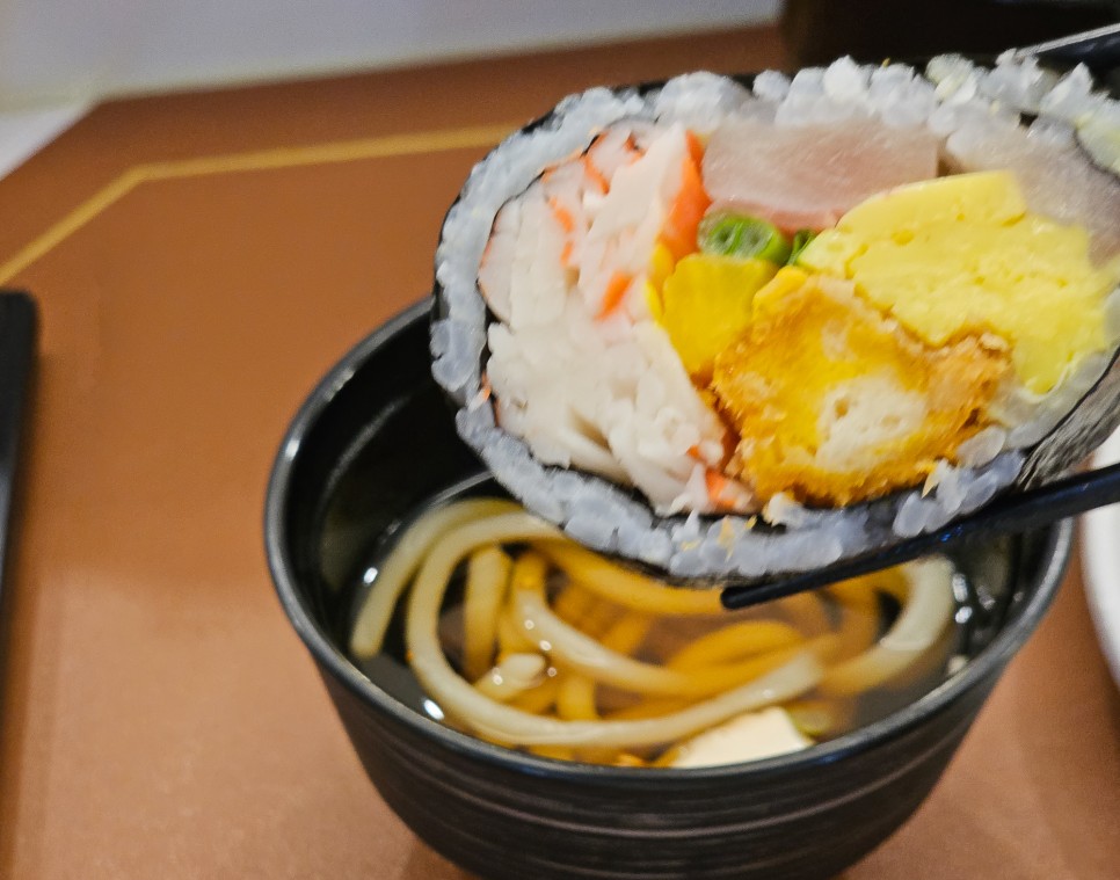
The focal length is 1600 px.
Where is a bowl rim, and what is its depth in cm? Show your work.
Position in the image: (554, 766)
Edges: (264, 546), (977, 685)
Apparent span = sqrt((977 - 264)^2 + (685 - 546)^2) = 726 px
Real span ≈ 10.3 cm
Distance from the camera = focal length * real span / apparent span = 1600 * 10.3 / 726 = 22.7 cm
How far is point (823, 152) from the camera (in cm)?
25.9
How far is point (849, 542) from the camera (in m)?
0.235
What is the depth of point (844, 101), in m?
0.262
